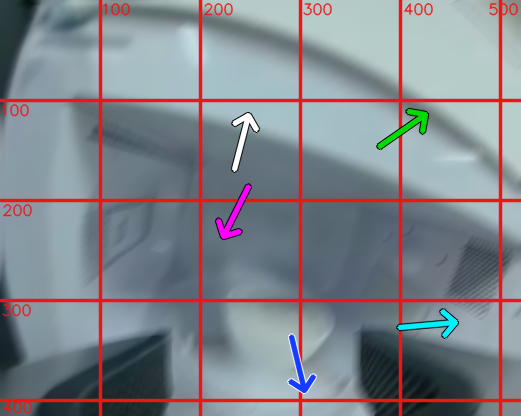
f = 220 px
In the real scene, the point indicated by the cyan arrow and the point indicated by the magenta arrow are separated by 11.7 inches, point to point.
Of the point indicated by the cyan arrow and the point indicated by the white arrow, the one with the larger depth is the point indicated by the cyan arrow.
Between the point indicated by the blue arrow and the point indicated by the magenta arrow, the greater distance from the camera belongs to the point indicated by the magenta arrow.
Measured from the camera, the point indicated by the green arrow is 3.0 inches away.
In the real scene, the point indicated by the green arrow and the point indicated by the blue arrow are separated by 7.6 inches, point to point.
